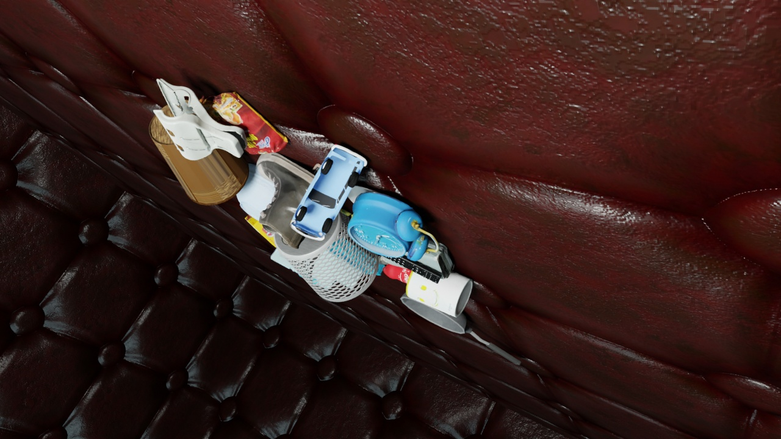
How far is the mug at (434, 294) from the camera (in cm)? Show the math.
Edge pixels: (410, 276), (468, 300)
Real size ≈ 12.2 cm
Size in pixels = √((468 - 410)² + (300 - 276)²) = 63 px
Focal length ≈ 560 px
Distance from the camera = focal length × real size / size in pixels = 560 × 12.2 / 63 = 108.4 cm
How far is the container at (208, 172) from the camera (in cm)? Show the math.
Edge pixels: (148, 132), (246, 179)
Real size ≈ 20.0 cm
Size in pixels = √((246 - 148)² + (179 - 132)²) = 109 px
Distance from the camera = focal length × real size / size in pixels = 560 × 20.0 / 109 = 102.8 cm
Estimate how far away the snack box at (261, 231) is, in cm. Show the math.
Edge pixels: (246, 216), (275, 244)
Real size ≈ 10.1 cm
Size in pixels = √((275 - 246)² + (244 - 216)²) = 40 px
Distance from the camera = focal length × real size / size in pixels = 560 × 10.1 / 40 = 141.4 cm
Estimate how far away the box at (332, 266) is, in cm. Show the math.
Edge pixels: (275, 236), (361, 293)
Real size ≈ 24.7 cm
Size in pixels = √((361 - 275)² + (293 - 236)²) = 103 px
Distance from the camera = focal length × real size / size in pixels = 560 × 24.7 / 103 = 134.3 cm
